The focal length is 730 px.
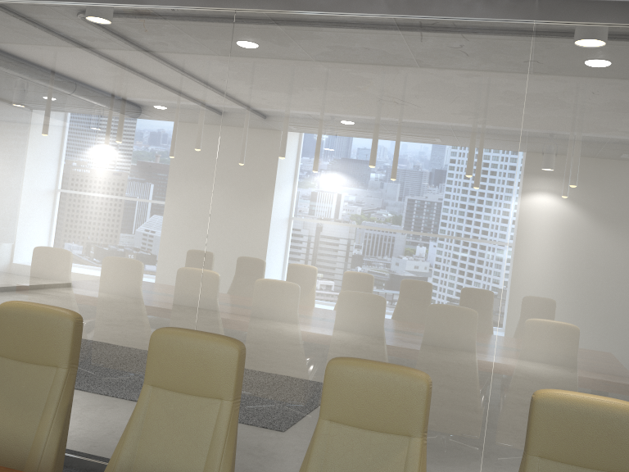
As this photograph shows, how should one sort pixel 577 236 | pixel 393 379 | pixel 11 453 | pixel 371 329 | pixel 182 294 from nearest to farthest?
pixel 393 379
pixel 11 453
pixel 577 236
pixel 371 329
pixel 182 294

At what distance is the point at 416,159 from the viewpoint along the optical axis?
464 cm

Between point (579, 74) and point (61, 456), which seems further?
point (579, 74)

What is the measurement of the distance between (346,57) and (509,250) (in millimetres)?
1635

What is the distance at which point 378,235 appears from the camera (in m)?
4.69

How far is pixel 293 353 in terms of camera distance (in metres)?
4.83

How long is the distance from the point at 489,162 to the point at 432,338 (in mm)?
1159

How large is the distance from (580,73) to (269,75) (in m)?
2.00

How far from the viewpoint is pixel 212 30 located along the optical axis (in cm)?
505

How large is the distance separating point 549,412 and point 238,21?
3.41 meters

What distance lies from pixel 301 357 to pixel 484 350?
3.87 feet

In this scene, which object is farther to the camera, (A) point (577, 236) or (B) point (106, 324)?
(B) point (106, 324)

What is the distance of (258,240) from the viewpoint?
4915mm

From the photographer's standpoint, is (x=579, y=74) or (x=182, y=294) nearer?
(x=579, y=74)

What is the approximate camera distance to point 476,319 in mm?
4513

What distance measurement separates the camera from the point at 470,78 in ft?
15.0

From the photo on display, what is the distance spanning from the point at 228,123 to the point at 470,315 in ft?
6.79

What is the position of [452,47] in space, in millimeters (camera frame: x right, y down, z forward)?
(879, -1197, 4594)

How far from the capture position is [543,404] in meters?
2.78

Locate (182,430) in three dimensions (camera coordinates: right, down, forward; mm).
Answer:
(-552, 811, 3053)

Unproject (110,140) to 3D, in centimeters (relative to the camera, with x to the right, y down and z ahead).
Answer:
(-148, -69, 524)

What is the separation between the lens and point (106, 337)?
17.1 ft

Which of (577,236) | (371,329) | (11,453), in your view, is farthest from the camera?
(371,329)
